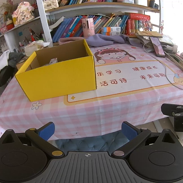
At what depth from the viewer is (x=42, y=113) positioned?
289 mm

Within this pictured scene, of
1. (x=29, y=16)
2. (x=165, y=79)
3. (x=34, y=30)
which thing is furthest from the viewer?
(x=34, y=30)

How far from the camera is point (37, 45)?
0.535 m

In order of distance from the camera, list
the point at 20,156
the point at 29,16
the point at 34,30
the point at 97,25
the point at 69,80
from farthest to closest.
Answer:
the point at 34,30
the point at 97,25
the point at 29,16
the point at 69,80
the point at 20,156

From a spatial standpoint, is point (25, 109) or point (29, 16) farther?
point (29, 16)

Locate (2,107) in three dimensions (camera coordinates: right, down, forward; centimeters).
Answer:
(-37.3, 6.0, 32.1)

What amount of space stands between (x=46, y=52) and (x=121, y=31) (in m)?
0.658

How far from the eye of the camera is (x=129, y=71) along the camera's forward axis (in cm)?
40.4

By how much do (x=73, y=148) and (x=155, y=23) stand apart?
137.6 centimetres

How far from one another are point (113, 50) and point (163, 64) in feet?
0.977

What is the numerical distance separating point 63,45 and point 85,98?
0.263 meters

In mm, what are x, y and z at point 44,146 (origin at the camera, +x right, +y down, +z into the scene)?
(-34, 40, 63)

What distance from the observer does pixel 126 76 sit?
1.250 feet

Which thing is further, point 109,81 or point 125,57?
point 125,57

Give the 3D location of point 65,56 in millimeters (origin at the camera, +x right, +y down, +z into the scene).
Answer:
(-116, -162, 449)

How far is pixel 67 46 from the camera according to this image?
0.421 metres

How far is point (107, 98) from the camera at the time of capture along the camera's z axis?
1.008 ft

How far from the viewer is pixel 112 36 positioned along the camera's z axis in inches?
26.25

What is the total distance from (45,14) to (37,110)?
0.666 m

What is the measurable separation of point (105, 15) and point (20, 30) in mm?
849

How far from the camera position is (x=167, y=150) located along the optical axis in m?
0.050

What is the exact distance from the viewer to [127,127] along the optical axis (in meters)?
0.115

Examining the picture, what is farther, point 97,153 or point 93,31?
point 93,31
